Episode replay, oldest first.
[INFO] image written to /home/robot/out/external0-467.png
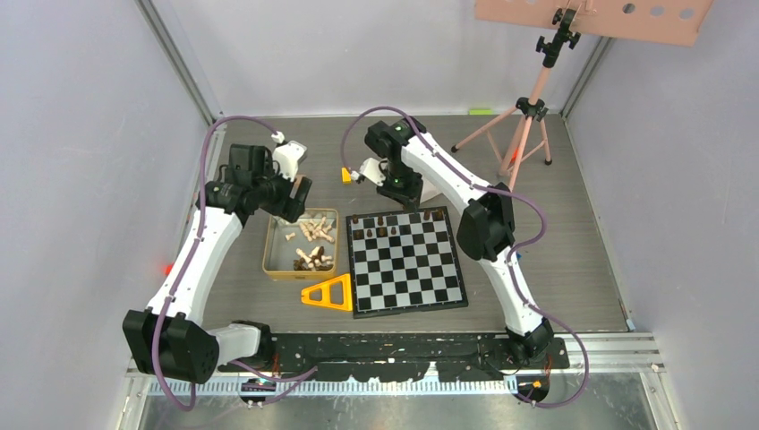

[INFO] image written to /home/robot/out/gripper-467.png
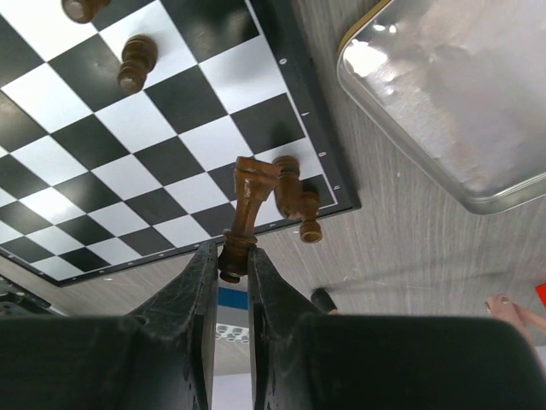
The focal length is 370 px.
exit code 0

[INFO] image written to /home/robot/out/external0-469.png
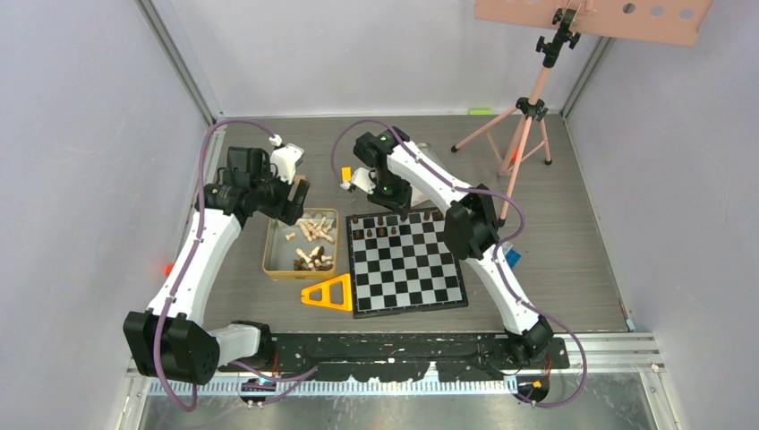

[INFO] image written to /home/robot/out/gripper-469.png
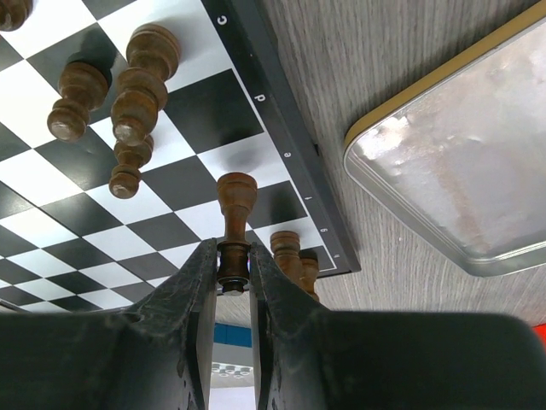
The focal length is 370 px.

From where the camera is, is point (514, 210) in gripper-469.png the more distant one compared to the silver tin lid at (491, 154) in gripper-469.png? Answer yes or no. Yes.
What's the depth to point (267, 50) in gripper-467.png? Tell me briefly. Approximately 6.6 inches.
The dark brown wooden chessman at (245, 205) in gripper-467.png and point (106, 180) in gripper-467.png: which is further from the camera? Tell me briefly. Point (106, 180) in gripper-467.png, it's more distant.
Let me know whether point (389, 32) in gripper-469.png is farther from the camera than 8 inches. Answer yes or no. No.
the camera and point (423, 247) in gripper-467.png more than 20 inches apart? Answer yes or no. No.
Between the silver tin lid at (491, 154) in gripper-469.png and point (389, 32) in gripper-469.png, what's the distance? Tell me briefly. Just about 3.5 inches.
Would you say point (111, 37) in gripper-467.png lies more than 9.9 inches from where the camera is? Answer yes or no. No.
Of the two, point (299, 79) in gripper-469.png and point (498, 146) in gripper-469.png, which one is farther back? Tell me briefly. I'd go with point (498, 146) in gripper-469.png.
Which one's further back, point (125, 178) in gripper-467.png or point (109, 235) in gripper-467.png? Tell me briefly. Point (109, 235) in gripper-467.png is the farther one.
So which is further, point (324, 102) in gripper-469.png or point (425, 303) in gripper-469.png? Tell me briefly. Point (425, 303) in gripper-469.png is the farther one.
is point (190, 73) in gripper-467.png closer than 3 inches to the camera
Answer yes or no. No.
